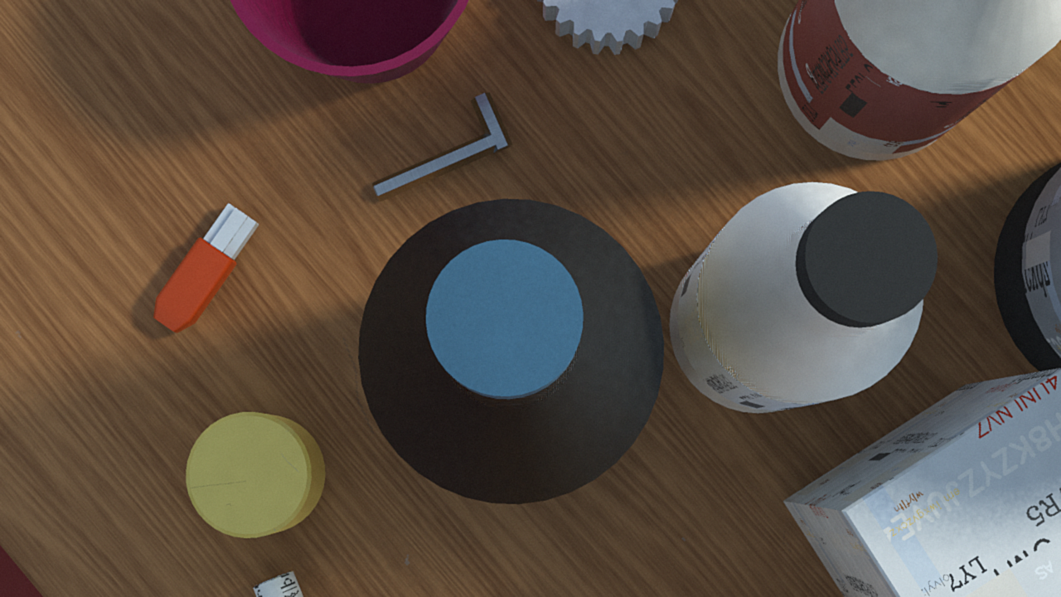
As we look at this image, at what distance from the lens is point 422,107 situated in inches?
27.08

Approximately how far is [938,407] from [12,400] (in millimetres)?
312

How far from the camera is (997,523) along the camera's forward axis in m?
0.546

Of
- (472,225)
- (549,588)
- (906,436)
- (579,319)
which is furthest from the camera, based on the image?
(549,588)

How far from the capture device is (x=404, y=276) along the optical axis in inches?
18.87

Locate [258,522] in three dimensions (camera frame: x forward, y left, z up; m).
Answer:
(0.632, 0.086, -0.071)

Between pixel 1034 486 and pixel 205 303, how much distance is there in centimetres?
28.3

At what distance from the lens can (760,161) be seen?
68.6cm

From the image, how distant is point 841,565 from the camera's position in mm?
626

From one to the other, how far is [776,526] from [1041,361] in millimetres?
104

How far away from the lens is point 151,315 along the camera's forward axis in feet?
2.238

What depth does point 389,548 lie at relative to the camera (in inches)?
26.60

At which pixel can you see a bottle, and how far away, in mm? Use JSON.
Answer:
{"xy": [803, 298], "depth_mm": 473}

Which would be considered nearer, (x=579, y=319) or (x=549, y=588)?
(x=579, y=319)

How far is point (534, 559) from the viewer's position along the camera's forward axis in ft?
2.216

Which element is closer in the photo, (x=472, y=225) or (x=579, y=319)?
(x=579, y=319)

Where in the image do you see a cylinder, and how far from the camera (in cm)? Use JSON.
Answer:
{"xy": [254, 474], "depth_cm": 63.3}

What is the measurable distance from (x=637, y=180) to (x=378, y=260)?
3.67 inches

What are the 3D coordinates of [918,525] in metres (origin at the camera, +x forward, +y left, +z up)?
(0.546, -0.106, -0.062)
